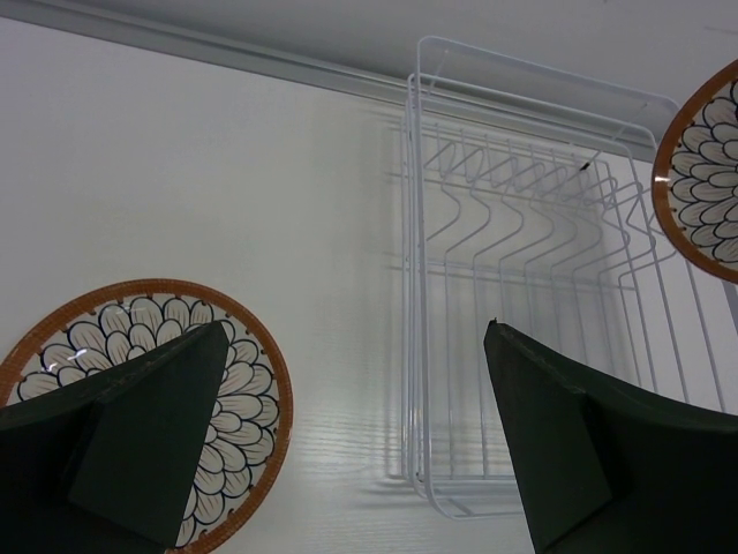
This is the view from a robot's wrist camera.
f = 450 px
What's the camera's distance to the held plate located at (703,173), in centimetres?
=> ~36.8 cm.
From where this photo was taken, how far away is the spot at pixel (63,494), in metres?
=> ~0.071 m.
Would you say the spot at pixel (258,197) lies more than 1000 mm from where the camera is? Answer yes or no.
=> No.
